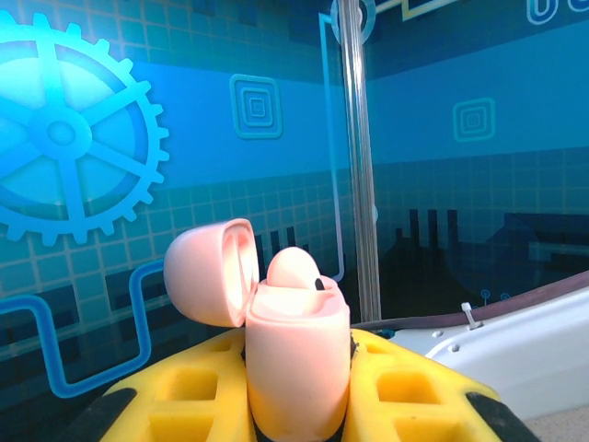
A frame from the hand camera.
### In this picture, how far from the camera is the point at [495, 105]?
1: 109.0 centimeters
2: 64.7 centimeters
2

### Give an estimate of the distance between the pale pink charging case at [294, 359] and the point at [465, 199].
1: 172.5 centimeters
2: 263.0 centimeters
3: 74.2 centimeters
4: 113.1 centimeters
3

### Where along the depth axis is the pale pink charging case at [294, 359], counting from the camera?
1: 3.3 centimeters
2: 6.1 centimeters
3: 1.8 centimeters
4: 11.2 centimeters
2

### Can you tell how far the point at [408, 149] is from the camera?
1: 39.9 centimeters
2: 154.3 centimeters
3: 20.3 centimeters
4: 78.5 centimeters
4

### Range to the point at [483, 303]?
1: 72.3 centimeters
2: 153.2 centimeters
1

### Can you tell if the point at [478, 223] is more than 200 centimeters away from the camera?
1: Yes
2: No
2

### how far is it the point at [263, 383] to the point at [478, 223]
1: 117.7 centimeters
2: 46.2 centimeters
3: 73.7 centimeters
4: 28.9 centimeters
3

### I'd like to know the distance between the point at [483, 303] and the point at [408, 149].
1: 71.7 centimeters
2: 17.7 centimeters
3: 35.6 centimeters
3

